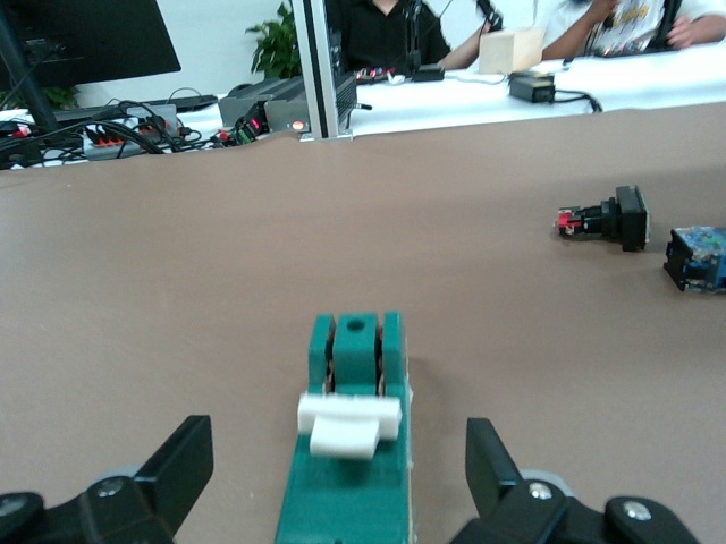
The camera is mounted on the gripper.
Estimate depth: the point at (677, 482). In m, please. Roughly is fine. Number only.
Answer: 0.17
Which one is deeper in the image, the point at (457, 391) or the white lever?
Answer: point at (457, 391)
Using depth, how far is the point at (66, 455) from the point at (626, 83)? In m, please. Roughly is fine. Number only.
Answer: 1.07
